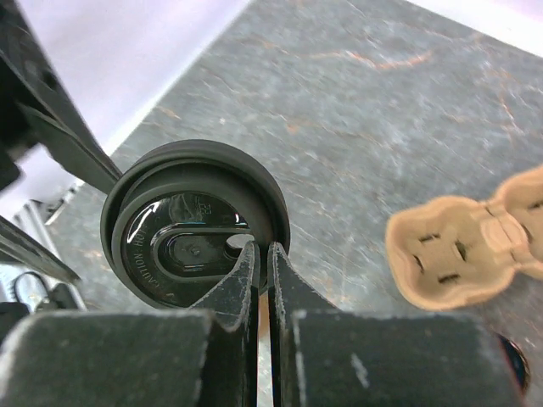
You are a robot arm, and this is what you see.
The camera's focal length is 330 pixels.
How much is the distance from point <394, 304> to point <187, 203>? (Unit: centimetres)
32.9 cm

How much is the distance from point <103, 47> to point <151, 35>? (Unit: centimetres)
8.9 cm

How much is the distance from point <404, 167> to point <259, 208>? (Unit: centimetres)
34.2 cm

